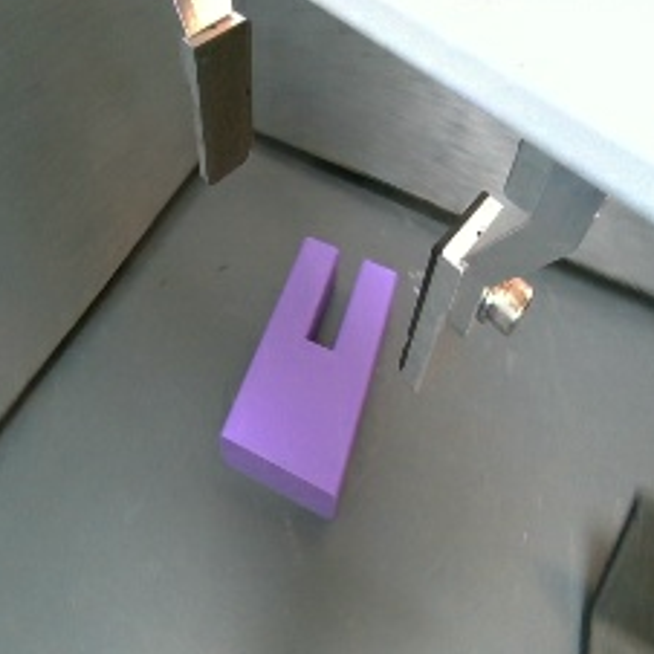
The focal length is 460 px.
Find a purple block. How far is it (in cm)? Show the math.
Position in the image: (293, 418)
Edge pixels: (257, 352), (364, 396)
Span in the image = √((364 - 257)² + (396 - 352)²) = 116 px
True span ≈ 5.0 cm
Distance = focal length · true span / span in the image = 460 · 5.0 / 116 = 19.8 cm
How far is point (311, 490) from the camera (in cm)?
18.4
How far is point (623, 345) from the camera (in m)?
0.242
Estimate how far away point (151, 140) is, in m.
0.269
